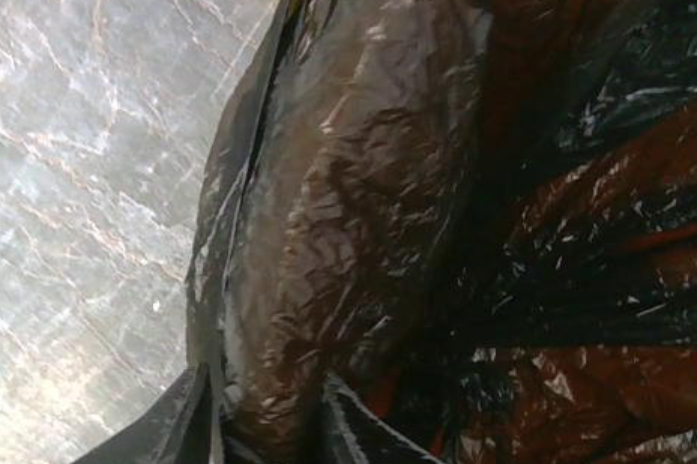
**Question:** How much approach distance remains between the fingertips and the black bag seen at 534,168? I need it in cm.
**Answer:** 4.7

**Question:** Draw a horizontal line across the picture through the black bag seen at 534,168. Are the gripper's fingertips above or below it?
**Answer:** below

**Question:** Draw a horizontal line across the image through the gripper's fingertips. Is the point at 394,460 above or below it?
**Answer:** below

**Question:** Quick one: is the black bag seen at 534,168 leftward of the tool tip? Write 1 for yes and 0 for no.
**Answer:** 0

